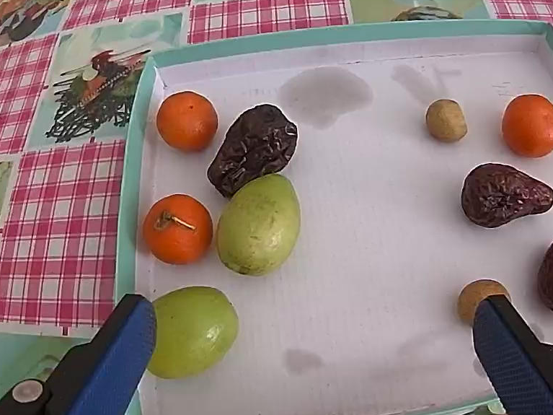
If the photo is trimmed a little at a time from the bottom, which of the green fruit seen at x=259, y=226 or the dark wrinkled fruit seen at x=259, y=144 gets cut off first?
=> The green fruit
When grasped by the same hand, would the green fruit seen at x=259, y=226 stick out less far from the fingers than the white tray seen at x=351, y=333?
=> Yes
